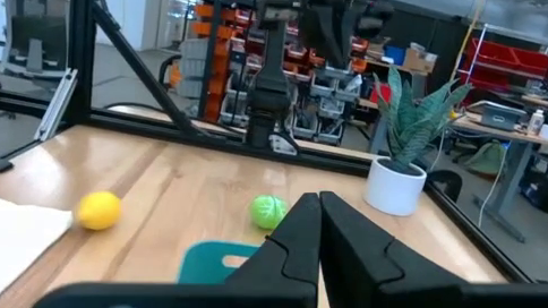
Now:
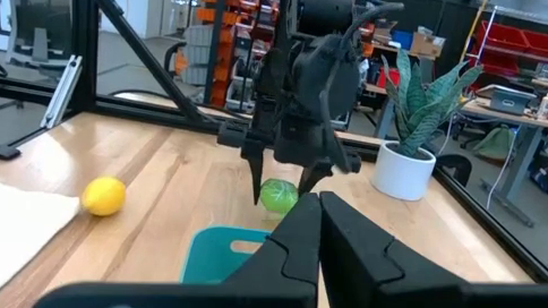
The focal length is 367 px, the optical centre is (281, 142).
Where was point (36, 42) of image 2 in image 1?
[31, 53]
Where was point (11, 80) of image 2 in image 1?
[5, 93]
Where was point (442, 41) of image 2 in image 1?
[434, 57]
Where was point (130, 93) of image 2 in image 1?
[125, 106]
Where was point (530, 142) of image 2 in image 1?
[521, 157]
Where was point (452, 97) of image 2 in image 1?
[442, 114]
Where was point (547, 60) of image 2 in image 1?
[536, 77]
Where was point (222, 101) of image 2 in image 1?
[216, 114]
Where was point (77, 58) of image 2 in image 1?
[73, 71]
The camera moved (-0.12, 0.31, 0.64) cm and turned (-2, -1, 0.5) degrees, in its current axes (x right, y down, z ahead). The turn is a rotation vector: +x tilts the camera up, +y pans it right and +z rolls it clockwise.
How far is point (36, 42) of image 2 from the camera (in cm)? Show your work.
In image 1: (31, 53)
Lens distortion: small
Corrected for the turn = (31, 53) rotated by (2, 1, -0.5) degrees = (37, 43)
Shift in x = 37 − 36 = 1 px, too small to triangulate
Depth ≈ 240.4 cm
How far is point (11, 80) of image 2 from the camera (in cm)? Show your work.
In image 1: (5, 93)
Lens distortion: small
Corrected for the turn = (5, 93) rotated by (2, 1, -0.5) degrees = (13, 83)
Shift in y = 83 − 80 = 3 px, too small to triangulate
Depth ≈ 66.2 cm
